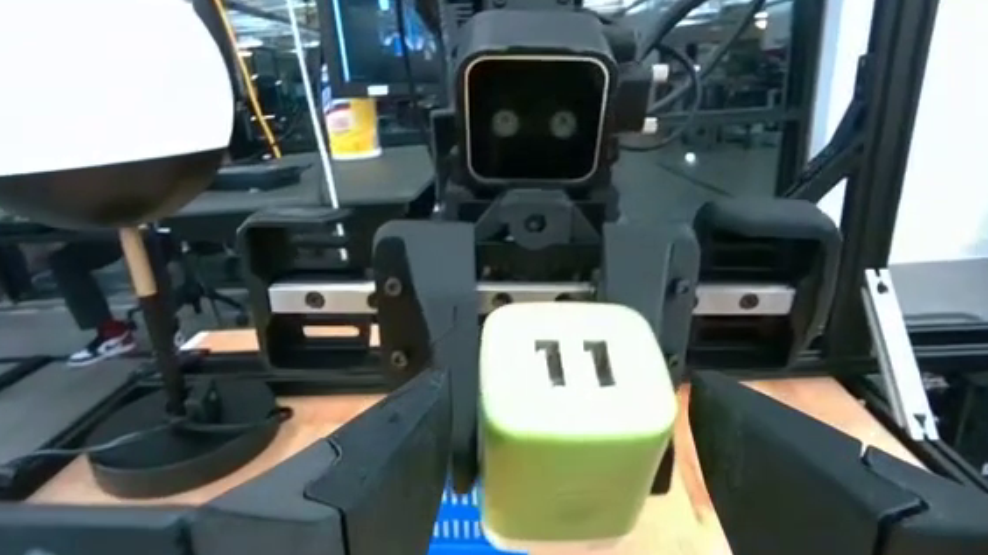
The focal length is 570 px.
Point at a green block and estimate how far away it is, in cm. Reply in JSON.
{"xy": [578, 401], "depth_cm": 9.8}
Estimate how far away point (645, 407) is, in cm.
9.8
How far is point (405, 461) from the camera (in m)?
0.077
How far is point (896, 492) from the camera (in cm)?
6.1
